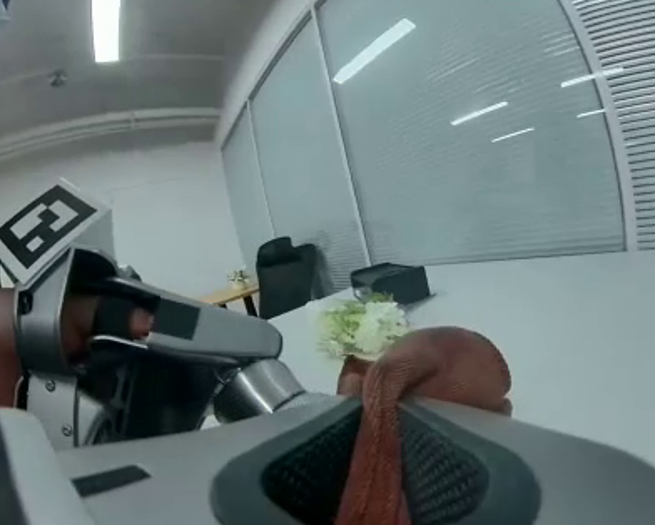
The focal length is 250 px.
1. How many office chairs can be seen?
There is one office chair in view.
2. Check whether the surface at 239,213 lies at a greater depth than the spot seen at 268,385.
Yes.
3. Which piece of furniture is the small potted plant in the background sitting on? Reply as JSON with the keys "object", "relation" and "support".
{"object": "small potted plant", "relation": "on", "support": "wooden table"}
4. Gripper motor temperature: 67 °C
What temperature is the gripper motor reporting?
The gripper motor is reporting 67 °C.
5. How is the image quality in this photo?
The picture is somewhat soft and low in detail, with a cool, muted tint.
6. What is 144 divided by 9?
It is 16.
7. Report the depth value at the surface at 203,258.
Somewhere near 292.4 centimetres.
